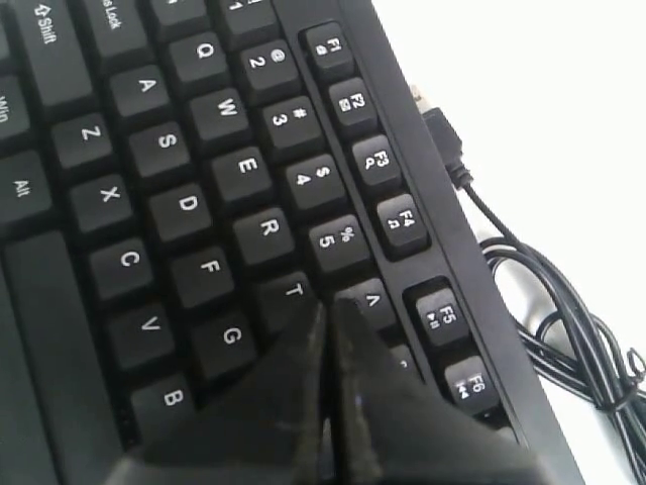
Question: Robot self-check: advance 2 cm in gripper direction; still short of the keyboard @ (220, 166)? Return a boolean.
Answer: True

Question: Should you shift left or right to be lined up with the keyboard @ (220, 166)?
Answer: Left

